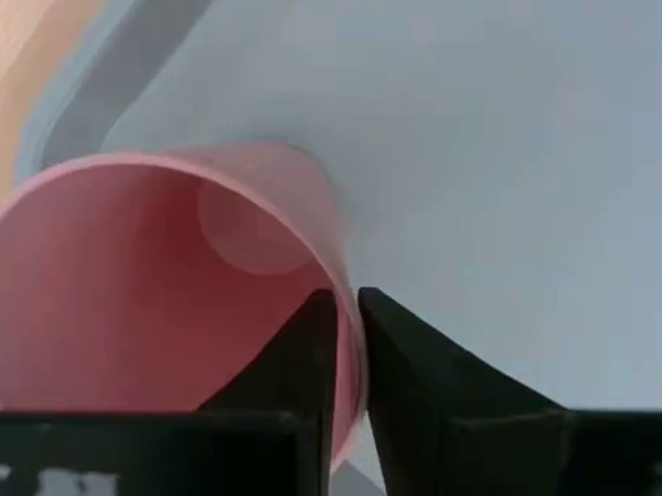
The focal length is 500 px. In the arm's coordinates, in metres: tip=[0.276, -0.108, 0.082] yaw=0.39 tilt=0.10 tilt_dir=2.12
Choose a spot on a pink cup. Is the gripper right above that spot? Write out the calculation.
Pink cup: pixel (149, 297)
Spot straight below the gripper: (321, 212)
Offset right in the image ≈ -0.053 m
Offset up in the image ≈ -0.010 m
Image right, in the arm's axes = (cos(yaw), sin(yaw)) = (cos(0.39), sin(0.39)) = (0.925, 0.380)
Image up, in the arm's axes = (-sin(yaw), cos(yaw)) = (-0.380, 0.925)
Move = offset right × image right + offset up × image up = -0.053 × (0.925, 0.380) + (-0.010) × (-0.380, 0.925) = (-0.045, -0.029) m
New position = tip + move = (0.276, -0.108) + (-0.045, -0.029) = (0.231, -0.137) m
Length of the move = √((-0.045)² + (-0.029)²) = 0.054 m
Lined up (within 0.02 m)? 0.054 ≥ 0.02, so no
